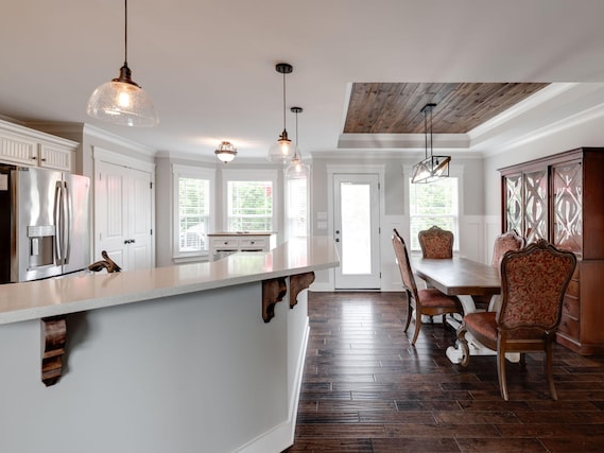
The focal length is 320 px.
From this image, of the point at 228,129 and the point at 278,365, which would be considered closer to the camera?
the point at 278,365

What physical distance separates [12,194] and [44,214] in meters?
0.28

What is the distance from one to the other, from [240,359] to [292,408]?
0.61m

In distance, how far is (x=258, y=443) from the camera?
167cm

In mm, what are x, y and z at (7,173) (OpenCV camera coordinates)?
(-2643, -478, 2999)

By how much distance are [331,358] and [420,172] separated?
244cm

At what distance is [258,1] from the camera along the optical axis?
5.44 feet

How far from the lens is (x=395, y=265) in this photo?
17.8ft

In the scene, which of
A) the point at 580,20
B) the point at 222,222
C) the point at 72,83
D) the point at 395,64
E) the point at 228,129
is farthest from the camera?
the point at 222,222

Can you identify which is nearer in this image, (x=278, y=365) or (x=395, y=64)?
(x=278, y=365)

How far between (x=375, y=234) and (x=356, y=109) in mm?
2357

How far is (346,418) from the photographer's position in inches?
81.0

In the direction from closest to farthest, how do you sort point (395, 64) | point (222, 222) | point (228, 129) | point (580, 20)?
point (580, 20)
point (395, 64)
point (228, 129)
point (222, 222)

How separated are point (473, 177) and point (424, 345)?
3.45 meters

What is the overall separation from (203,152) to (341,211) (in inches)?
100

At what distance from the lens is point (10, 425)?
1071 mm

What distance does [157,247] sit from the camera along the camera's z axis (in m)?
5.56

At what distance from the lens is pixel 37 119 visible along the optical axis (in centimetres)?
376

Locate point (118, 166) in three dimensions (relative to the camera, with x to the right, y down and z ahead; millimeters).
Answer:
(-2556, -844, 4583)

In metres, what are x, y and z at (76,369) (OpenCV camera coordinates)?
(-0.80, 0.51, 1.18)

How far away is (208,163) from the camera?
591 centimetres

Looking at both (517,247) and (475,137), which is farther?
(475,137)

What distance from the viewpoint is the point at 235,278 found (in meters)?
1.35
